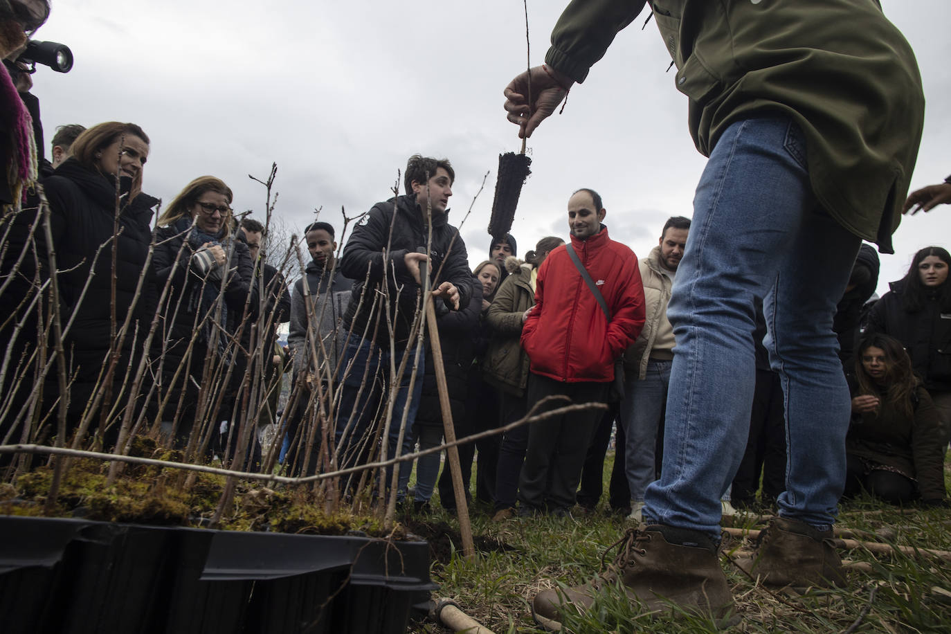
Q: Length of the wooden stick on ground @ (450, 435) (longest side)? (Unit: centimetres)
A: Roughly 91.6 centimetres.
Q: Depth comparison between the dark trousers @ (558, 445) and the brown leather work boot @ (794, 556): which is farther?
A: Farther: the dark trousers
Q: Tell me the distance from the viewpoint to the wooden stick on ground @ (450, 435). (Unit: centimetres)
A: Its depth is about 232.6 centimetres.
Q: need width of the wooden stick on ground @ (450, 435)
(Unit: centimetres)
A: 3.4 centimetres, roughly.
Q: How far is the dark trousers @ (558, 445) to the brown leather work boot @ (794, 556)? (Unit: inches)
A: It comes to 68.6 inches.
